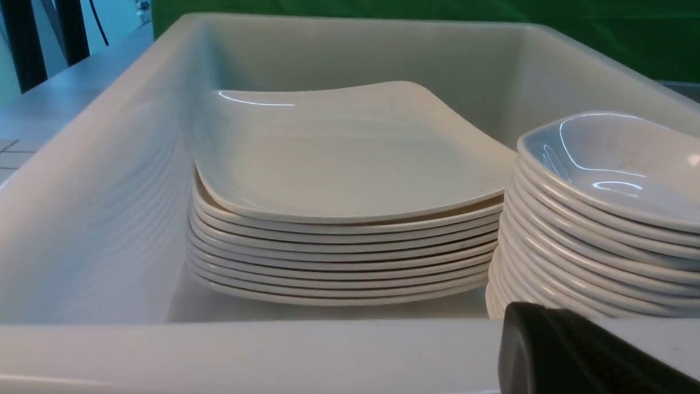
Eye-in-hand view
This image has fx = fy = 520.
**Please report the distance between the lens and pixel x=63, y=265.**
217 mm.

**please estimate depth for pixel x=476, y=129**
430 mm.

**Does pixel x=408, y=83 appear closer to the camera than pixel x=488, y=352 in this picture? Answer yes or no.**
No.

